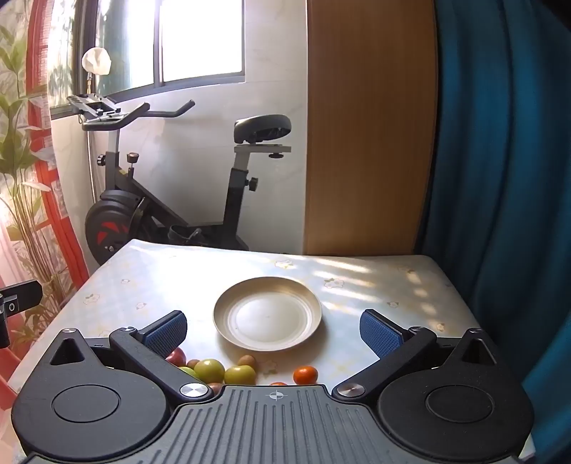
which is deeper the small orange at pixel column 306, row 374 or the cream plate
The cream plate.
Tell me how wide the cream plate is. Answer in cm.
19.2 cm.
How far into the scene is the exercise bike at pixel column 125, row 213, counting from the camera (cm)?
103.0 cm.
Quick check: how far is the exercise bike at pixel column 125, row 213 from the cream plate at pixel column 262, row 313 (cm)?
87.3 cm.
